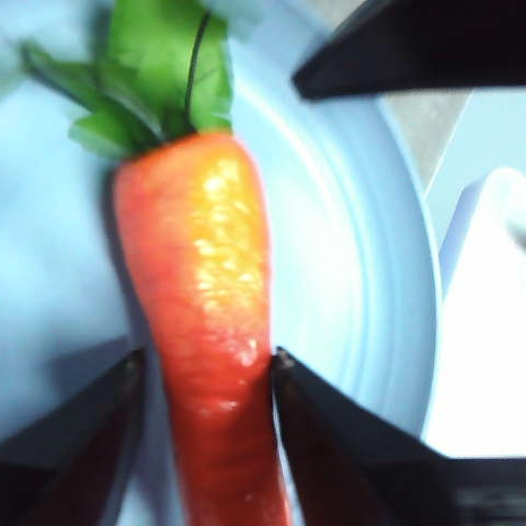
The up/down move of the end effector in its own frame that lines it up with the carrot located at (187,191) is five centimetres up.
